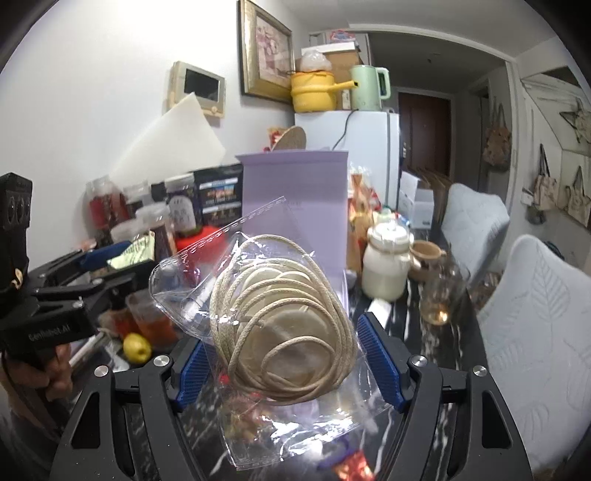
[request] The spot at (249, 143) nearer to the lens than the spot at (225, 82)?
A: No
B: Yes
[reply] A
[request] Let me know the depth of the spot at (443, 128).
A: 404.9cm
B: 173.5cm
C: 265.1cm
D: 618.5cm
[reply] C
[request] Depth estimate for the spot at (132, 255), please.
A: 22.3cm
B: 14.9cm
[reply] B
